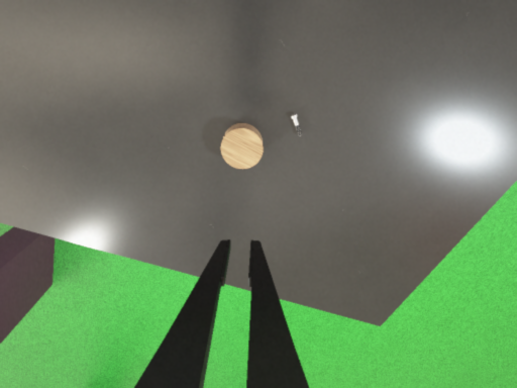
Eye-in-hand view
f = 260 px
Input: Is the cylinder located at (241, 146) still farther away than 40 centimeters along the line the tool tip is pointing?
Output: Nope.
Input: Give the depth of the bolt located at (296, 123) relative to the camera.
Output: ~30.3 centimeters.
Input: To aim at the bolt located at (296, 123), where should the TCP go, across and up or down?
Output: 5.0 centimeters to the right and 1.6 centimeters up.
Input: How far is point (224, 112) displaced vertically from the end effector's aim, in the end effector frame?
Output: 2.8 centimeters up.
Input: I need to line up with point (24, 192). How far sideways?
Output: 30.1 centimeters to the left.
Input: What's the approach distance from the fingertips to point (504, 144)?
Output: ~20.9 centimeters.
